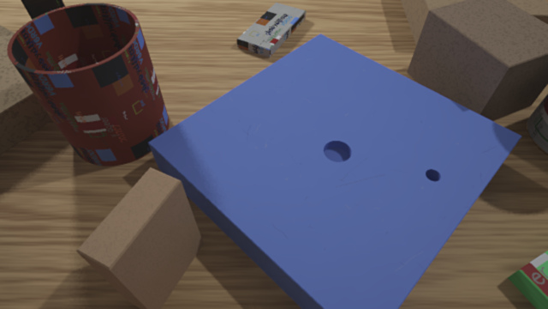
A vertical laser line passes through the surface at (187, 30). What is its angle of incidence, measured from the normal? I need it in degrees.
0
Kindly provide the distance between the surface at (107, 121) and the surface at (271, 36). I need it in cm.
20
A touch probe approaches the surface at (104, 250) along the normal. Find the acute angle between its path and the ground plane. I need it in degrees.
90
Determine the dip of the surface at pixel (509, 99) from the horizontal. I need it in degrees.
90
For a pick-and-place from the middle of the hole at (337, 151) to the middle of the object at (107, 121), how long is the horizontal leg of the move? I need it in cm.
18
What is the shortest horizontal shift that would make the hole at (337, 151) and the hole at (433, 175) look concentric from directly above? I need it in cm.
7
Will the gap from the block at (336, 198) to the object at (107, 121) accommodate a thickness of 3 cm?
nope
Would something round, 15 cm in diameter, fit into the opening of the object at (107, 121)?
nope
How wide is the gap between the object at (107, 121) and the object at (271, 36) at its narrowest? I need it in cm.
11
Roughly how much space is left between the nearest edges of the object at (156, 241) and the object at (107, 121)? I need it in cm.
8
